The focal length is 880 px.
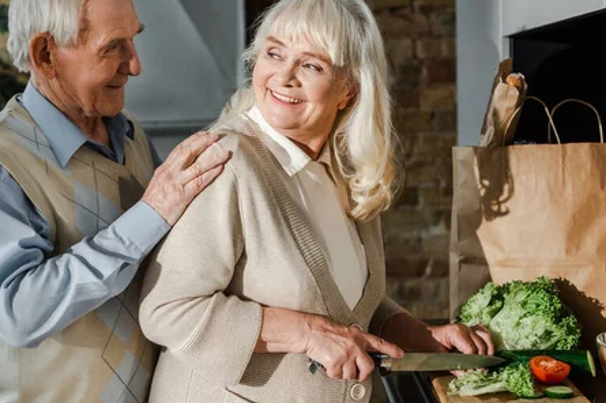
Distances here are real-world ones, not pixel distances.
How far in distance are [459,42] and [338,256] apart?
130 cm

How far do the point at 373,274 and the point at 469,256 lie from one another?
0.89 feet

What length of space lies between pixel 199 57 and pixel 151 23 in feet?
0.53

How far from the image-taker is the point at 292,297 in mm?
1368

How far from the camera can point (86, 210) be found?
4.71 feet

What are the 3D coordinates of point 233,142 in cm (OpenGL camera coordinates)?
(-11, 9, -140)

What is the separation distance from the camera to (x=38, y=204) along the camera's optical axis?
137 cm

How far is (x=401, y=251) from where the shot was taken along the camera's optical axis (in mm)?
2973

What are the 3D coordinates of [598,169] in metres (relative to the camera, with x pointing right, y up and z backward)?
(0.53, 0.06, -1.62)

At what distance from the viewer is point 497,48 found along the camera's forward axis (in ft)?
7.57

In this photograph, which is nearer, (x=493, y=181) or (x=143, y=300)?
(x=143, y=300)

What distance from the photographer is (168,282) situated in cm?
132

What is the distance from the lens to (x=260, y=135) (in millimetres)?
1465

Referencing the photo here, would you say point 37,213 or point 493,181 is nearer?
point 37,213

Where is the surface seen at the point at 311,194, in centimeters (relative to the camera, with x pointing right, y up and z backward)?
(1, 1, -149)

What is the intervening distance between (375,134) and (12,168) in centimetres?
60

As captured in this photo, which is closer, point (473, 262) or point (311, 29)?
point (311, 29)

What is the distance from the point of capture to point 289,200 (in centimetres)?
142

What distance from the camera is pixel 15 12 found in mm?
1459

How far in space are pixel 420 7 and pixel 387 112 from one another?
146cm

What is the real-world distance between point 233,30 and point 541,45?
884 mm
